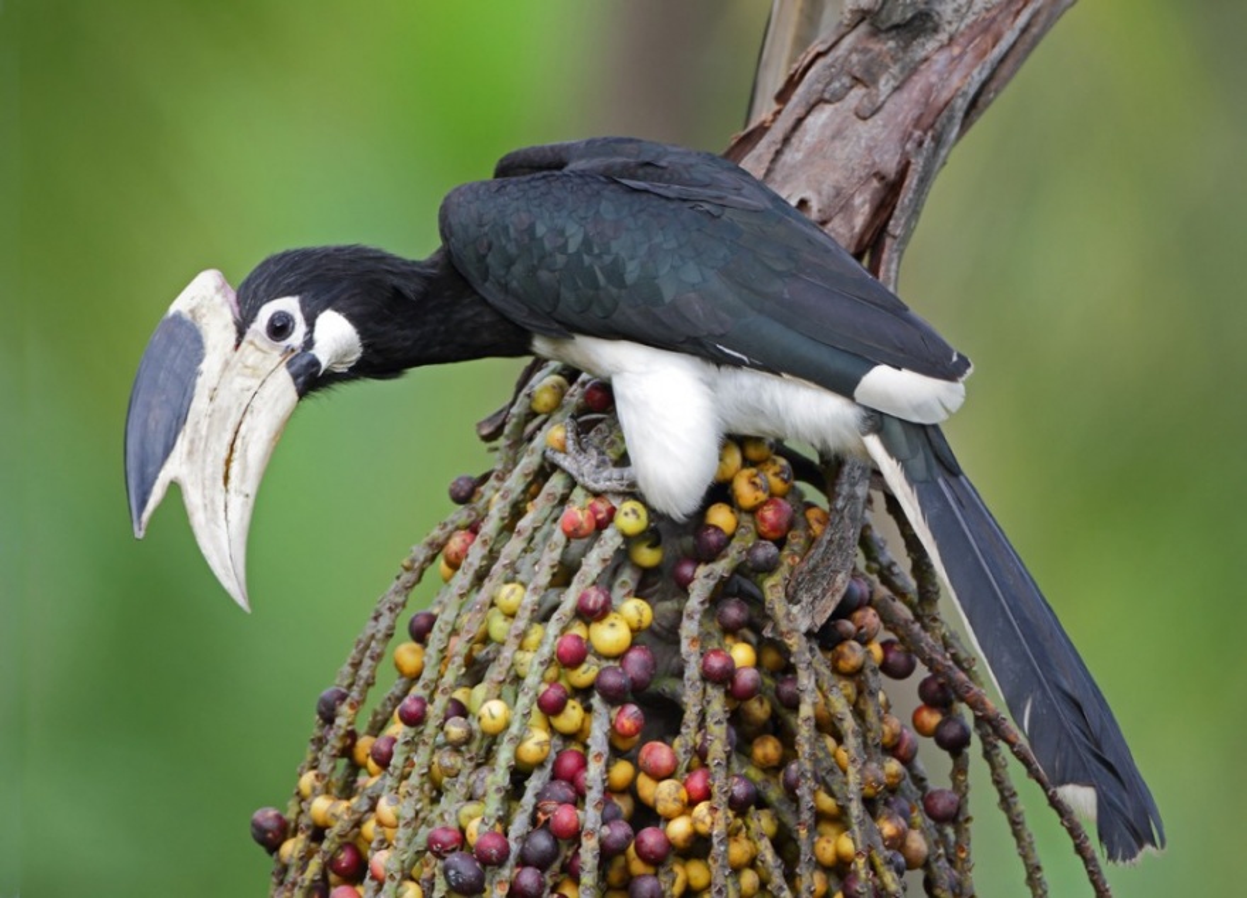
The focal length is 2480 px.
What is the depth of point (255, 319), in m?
1.321
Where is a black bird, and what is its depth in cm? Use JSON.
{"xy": [672, 371], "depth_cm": 134.0}
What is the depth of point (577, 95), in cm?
166.0
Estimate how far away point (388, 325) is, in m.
1.411
